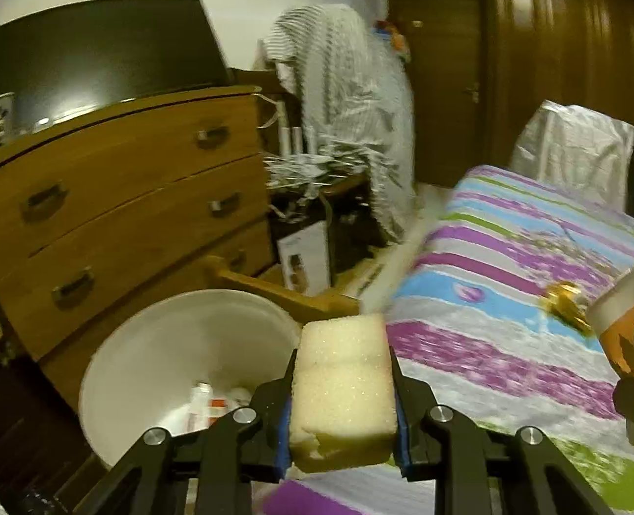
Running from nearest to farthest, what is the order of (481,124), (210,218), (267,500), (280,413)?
(280,413) → (267,500) → (210,218) → (481,124)

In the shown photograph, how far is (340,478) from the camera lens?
185 mm

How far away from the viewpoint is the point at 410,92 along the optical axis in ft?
7.018

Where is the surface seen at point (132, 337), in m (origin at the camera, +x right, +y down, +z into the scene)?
(-0.235, 0.094, 0.320)

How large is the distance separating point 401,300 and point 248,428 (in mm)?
354

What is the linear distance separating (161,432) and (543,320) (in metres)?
0.436

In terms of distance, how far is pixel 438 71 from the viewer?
2175 mm

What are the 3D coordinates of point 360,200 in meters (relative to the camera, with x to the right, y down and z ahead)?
(0.188, -0.254, 1.319)

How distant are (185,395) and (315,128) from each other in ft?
4.254

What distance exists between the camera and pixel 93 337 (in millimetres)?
527

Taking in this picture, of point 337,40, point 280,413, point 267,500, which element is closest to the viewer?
point 280,413

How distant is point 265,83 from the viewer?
4.220 feet

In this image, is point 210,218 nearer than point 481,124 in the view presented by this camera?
Yes

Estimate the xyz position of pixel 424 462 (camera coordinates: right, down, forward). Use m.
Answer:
(0.026, 0.051, 0.059)

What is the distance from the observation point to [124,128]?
0.504m

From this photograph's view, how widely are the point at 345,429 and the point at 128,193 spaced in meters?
0.669

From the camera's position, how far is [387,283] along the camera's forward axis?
1331 millimetres

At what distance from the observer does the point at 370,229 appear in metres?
1.448

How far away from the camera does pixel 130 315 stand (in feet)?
2.023

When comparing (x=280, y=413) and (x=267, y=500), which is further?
(x=267, y=500)

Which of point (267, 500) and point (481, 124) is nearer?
point (267, 500)

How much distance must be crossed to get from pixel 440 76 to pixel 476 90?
340 millimetres

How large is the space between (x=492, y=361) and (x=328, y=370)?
268 mm
